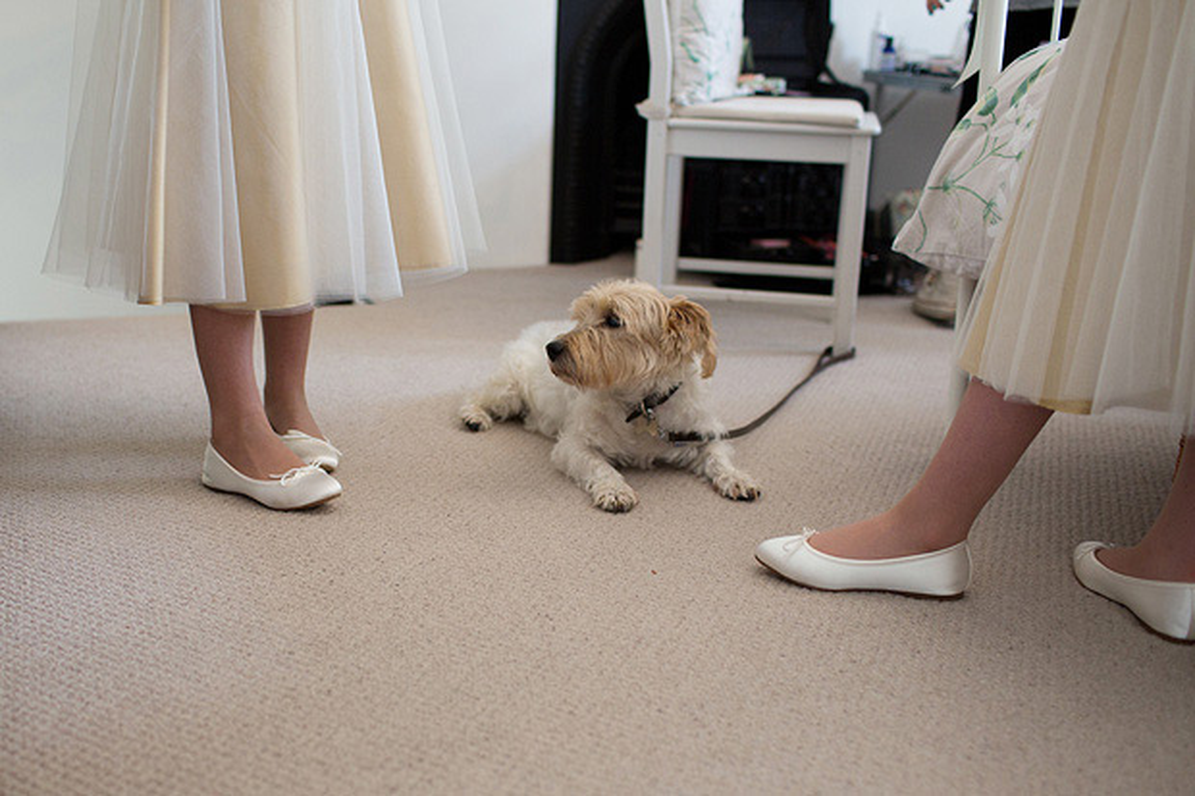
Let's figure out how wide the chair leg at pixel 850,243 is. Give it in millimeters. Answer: 45 mm.
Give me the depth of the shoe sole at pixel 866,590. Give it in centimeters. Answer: 160.8 cm.
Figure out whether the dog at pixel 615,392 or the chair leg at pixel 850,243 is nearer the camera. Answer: The dog.
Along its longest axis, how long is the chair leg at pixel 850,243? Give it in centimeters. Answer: 38.2 cm.
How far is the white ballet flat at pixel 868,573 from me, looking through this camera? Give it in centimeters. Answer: 159.5 cm.
